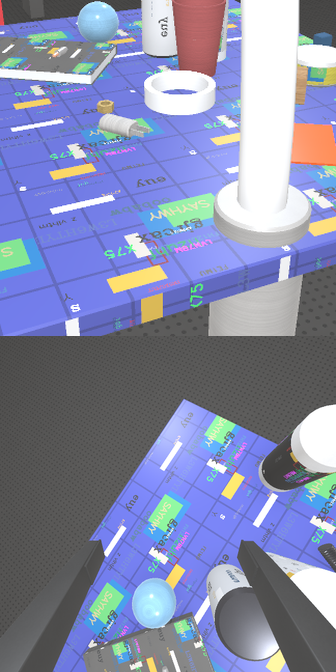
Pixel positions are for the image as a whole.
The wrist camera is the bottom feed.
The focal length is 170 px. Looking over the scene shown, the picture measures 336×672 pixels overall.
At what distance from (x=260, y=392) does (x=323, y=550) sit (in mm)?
1146

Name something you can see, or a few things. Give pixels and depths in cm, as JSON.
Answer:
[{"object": "ball", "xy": [153, 603], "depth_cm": 23.4}, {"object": "bottle", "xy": [303, 453], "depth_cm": 18.4}, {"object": "can", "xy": [239, 615], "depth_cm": 16.6}]

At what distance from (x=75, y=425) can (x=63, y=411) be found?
0.506 ft

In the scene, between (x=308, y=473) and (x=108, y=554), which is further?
(x=108, y=554)

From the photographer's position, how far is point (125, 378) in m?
1.21

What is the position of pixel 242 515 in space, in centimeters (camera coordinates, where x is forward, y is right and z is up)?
(29.4, 12.7, -2.0)

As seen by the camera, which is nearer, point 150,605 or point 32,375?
point 150,605

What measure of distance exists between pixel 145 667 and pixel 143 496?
277 millimetres

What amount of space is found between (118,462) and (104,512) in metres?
0.34

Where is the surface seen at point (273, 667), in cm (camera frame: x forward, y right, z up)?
(25.7, 15.7, -24.5)

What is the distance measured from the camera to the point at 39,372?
133.1 cm

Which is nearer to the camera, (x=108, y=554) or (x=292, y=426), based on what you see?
(x=108, y=554)

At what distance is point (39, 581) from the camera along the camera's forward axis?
1.09 m

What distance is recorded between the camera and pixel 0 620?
1092 millimetres

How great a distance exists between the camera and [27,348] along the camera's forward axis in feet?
4.55

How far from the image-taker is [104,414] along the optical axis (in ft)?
3.92

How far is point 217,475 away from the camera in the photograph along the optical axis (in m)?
0.31

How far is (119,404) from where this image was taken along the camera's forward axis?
118.8 centimetres
